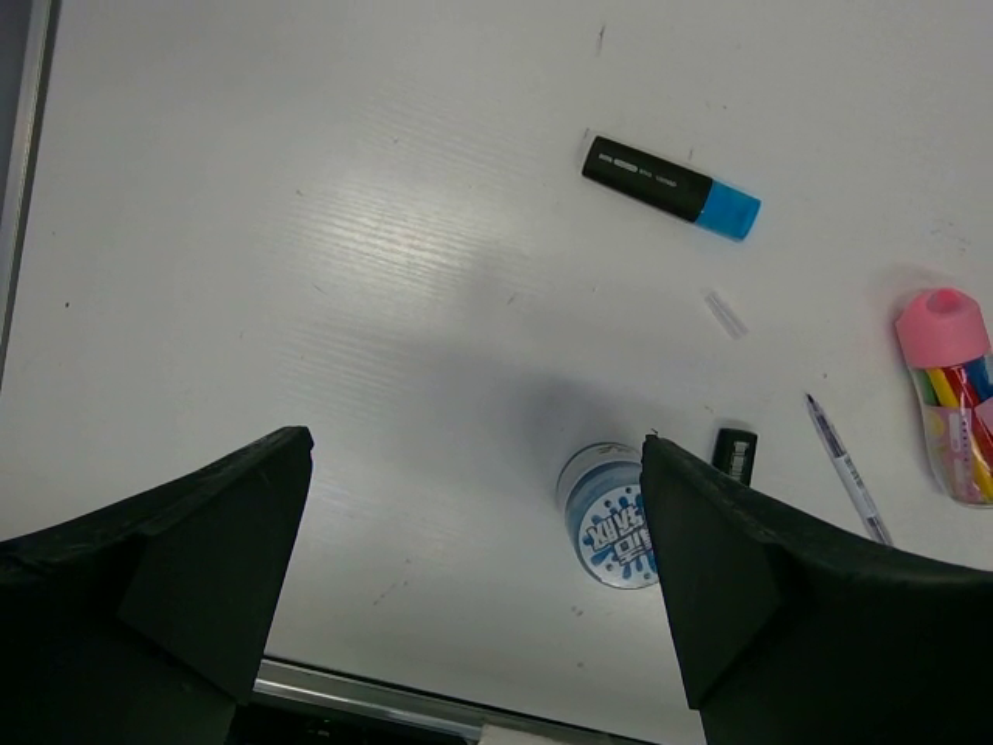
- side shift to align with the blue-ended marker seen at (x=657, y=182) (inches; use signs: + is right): +3.8
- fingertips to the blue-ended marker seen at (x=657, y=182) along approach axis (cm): 22.8
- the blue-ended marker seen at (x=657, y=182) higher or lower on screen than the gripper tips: higher
